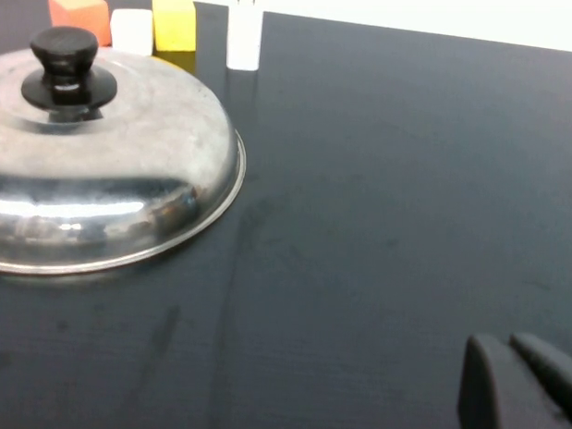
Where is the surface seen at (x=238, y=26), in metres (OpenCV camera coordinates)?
(-0.039, -0.156, 0.469)

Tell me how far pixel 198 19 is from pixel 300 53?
11.0 cm

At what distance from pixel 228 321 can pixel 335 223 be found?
103 millimetres

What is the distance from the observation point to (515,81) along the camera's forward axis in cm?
53.9

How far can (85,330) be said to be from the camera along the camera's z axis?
265 mm

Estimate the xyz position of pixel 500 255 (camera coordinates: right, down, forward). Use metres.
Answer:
(0.131, 0.025, 0.345)

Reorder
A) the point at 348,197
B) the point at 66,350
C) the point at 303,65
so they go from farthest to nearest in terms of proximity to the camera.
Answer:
1. the point at 303,65
2. the point at 348,197
3. the point at 66,350

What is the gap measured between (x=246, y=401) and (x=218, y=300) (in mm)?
59

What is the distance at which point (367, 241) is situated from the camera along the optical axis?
1.111ft

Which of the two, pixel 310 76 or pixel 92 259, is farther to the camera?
pixel 310 76

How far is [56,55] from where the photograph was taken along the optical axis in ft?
1.01

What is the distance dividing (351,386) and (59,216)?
0.17m

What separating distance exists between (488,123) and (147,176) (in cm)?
29.9

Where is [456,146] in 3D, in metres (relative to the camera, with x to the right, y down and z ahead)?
(0.132, -0.052, 0.437)

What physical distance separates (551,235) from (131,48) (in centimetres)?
36.0

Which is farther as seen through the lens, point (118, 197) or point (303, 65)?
point (303, 65)

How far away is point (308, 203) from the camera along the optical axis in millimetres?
359

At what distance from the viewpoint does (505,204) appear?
15.20 inches

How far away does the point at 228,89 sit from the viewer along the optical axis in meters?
0.46

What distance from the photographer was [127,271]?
0.30 m

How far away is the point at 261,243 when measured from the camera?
32.5cm

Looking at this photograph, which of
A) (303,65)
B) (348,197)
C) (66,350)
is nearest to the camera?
(66,350)
